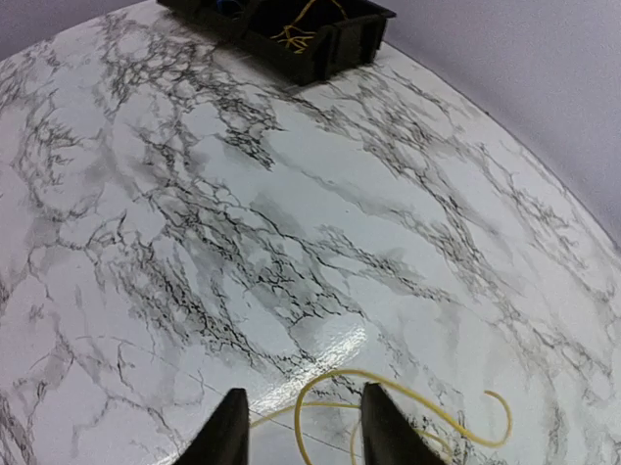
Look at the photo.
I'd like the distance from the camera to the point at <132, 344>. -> Approx. 20.2 centimetres.
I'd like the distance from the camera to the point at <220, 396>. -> Approx. 19.4 centimetres.
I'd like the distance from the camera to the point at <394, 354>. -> Approx. 22.4 centimetres.
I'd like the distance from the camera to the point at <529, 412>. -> Approx. 20.6 centimetres.
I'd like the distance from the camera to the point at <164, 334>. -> Approx. 20.9 centimetres.
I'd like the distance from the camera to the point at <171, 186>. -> Approx. 27.6 centimetres.
